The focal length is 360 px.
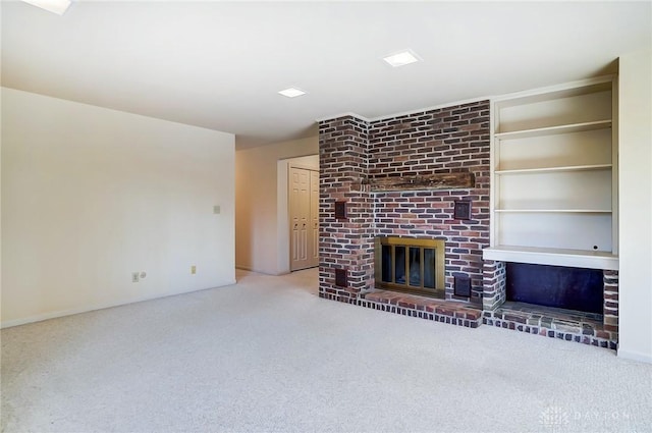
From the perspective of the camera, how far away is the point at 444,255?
4.15 meters

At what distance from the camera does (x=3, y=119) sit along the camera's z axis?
3490mm

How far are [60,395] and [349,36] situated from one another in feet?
9.72

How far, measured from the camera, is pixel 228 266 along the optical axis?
5.55 meters

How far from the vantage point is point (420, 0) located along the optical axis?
2045mm

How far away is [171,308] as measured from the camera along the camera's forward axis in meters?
4.18

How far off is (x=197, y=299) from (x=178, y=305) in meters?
0.32

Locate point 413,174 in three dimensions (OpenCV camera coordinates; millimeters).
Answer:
(1070, -513, 4379)

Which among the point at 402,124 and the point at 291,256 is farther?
the point at 291,256

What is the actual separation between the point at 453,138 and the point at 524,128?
0.71 meters

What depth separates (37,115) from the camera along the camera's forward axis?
3.69 m

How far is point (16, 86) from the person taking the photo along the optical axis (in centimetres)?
343

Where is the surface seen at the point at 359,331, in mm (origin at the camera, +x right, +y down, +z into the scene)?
(312, 1084, 3355)

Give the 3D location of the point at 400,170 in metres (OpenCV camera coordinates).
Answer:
(0.94, -0.58, 4.49)

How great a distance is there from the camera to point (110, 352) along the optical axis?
2873 millimetres

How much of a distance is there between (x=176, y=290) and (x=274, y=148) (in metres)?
2.88

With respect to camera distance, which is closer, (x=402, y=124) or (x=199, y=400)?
(x=199, y=400)

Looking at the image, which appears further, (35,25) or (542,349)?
(542,349)

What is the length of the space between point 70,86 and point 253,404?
3.37m

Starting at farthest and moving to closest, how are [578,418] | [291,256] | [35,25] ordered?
[291,256], [35,25], [578,418]

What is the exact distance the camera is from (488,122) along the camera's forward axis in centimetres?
383

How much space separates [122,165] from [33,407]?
295 centimetres

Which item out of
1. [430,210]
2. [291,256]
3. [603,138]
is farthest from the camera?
[291,256]
